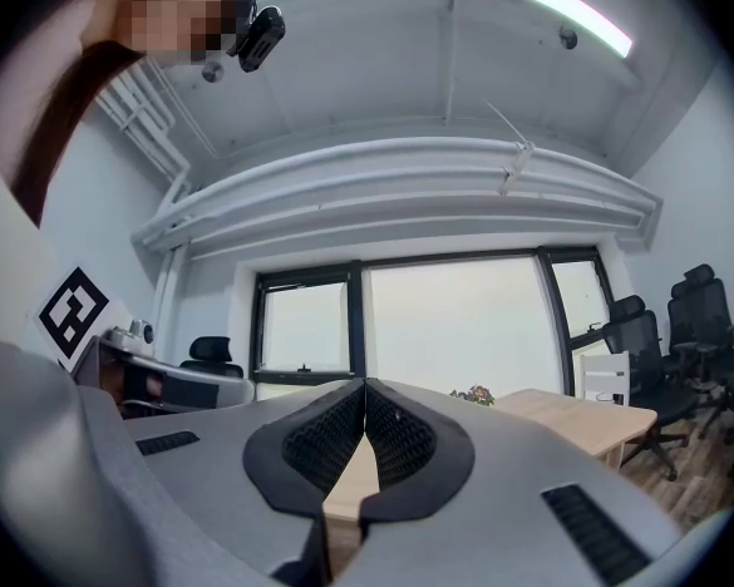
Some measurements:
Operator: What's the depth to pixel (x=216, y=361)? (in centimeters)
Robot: About 101 centimeters
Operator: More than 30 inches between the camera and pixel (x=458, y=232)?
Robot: Yes
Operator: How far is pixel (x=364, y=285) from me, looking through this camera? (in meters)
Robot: About 1.49 meters
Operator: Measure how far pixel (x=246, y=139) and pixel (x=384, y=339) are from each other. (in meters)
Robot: About 2.57 meters
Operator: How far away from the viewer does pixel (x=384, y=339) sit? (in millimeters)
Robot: About 1405 millimeters
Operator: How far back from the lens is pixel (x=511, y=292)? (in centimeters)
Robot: About 135 centimeters
